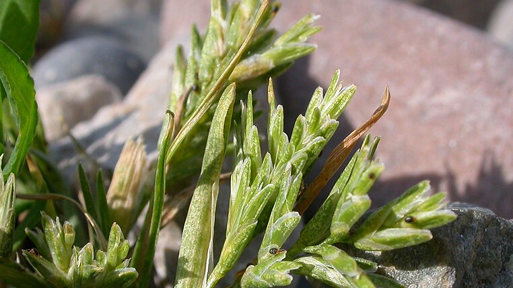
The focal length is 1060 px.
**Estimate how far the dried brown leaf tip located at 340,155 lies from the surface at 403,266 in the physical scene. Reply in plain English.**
0.015 metres

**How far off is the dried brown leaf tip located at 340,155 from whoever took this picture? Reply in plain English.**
0.118 metres from the camera.

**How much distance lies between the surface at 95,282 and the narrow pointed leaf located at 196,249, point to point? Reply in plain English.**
Straight line: 0.012 metres.

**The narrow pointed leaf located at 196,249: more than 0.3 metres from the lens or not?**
Nope.

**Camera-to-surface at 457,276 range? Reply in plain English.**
The depth is 0.109 metres.

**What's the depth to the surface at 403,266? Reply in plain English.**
I'd estimate 0.111 metres.

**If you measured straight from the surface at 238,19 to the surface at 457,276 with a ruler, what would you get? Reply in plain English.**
Looks like 0.039 metres.

